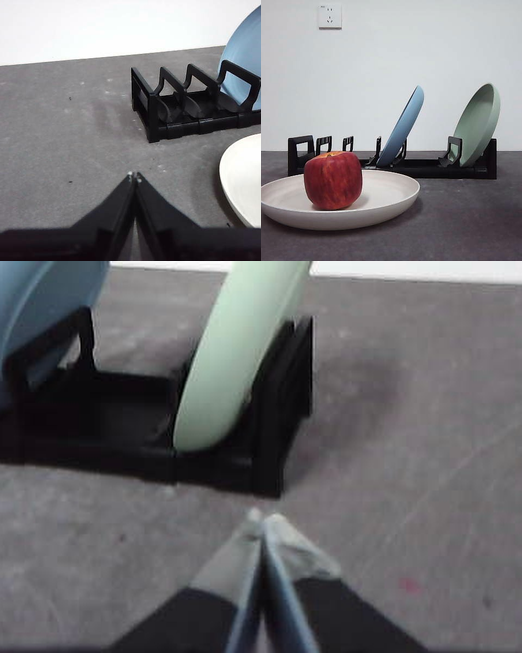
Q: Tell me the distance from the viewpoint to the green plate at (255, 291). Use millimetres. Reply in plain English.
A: The z-distance from the camera to the green plate at (255, 291) is 292 mm.
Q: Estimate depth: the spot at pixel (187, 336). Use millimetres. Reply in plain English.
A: The spot at pixel (187, 336) sits 612 mm from the camera.
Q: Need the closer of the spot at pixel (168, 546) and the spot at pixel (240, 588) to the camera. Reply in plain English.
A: Depth-wise, of the spot at pixel (168, 546) and the spot at pixel (240, 588), the nearer is the spot at pixel (240, 588).
